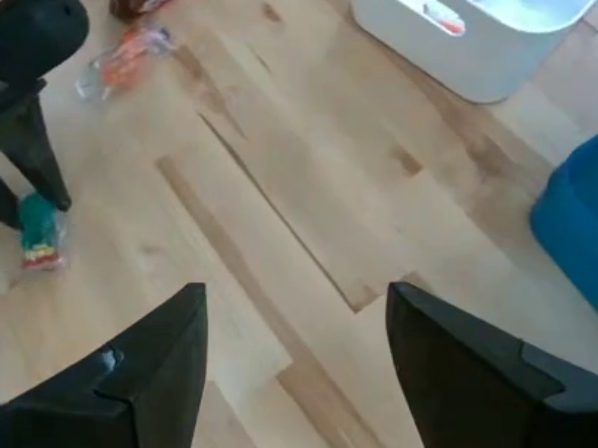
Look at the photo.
Can you tell how far the point at (x=122, y=274) is from the camera (millimeters)?
Answer:
291 mm.
Find the distance between the point at (x=157, y=27) and the camera. (Unit: millimeters)
Answer:
Roughly 338 mm.
Distance of the point at (x=389, y=360) from camera < 400 mm? (yes/no)
Answer:
Yes.
Could you estimate how far the point at (x=318, y=333) is from the camera (millimeters)?
Answer:
I'd estimate 274 mm.
